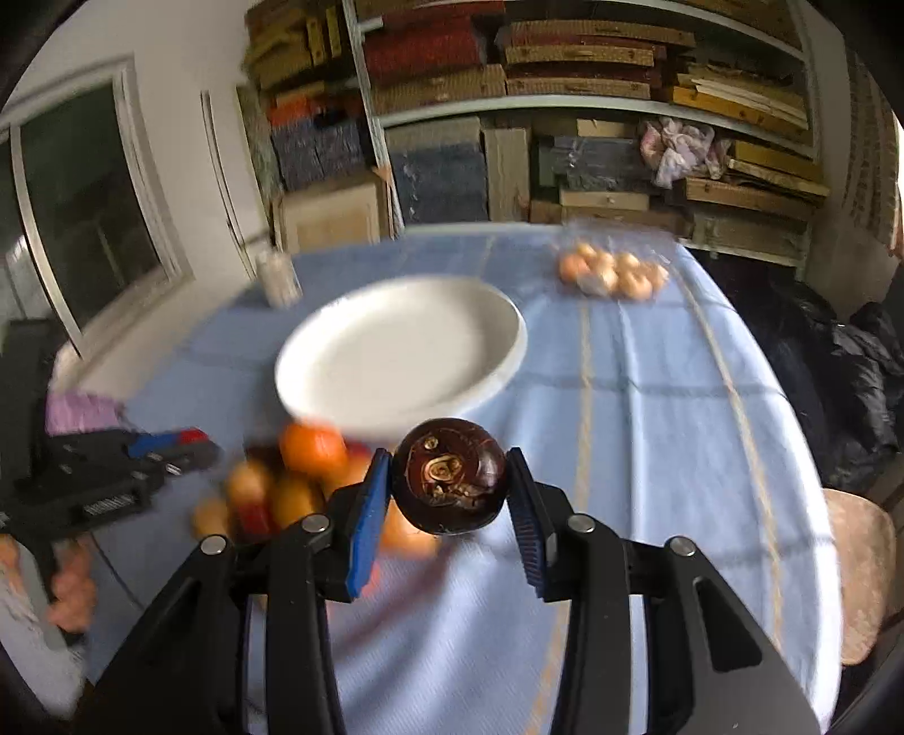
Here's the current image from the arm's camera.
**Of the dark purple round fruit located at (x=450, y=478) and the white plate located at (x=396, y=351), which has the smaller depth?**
The dark purple round fruit.

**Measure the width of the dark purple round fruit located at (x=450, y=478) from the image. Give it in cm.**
3.7 cm.

